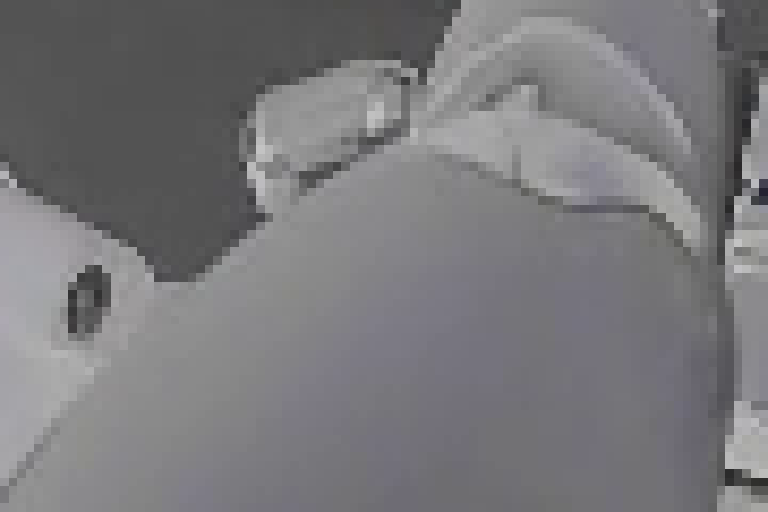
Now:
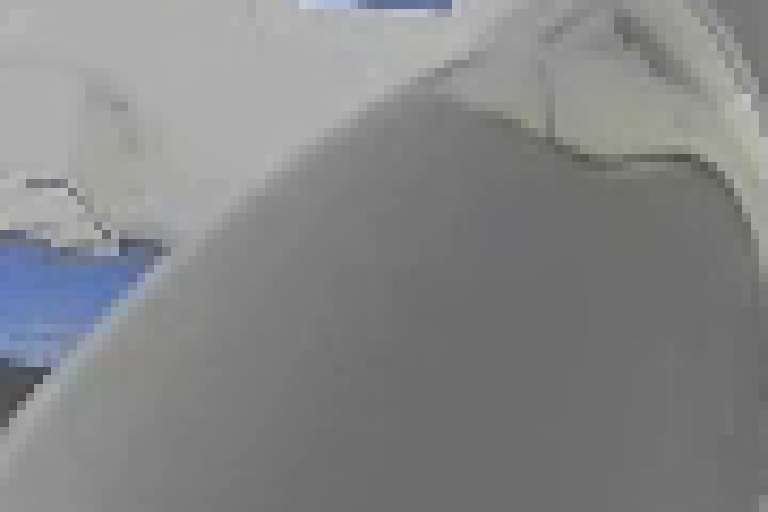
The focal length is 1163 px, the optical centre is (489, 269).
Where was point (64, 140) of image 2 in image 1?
out of view
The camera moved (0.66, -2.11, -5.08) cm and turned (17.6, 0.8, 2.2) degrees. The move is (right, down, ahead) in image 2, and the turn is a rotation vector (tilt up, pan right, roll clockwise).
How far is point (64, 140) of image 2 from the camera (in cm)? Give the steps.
In image 1: out of view, so can't triangulate
Estimated depth ≈ 24.5 cm
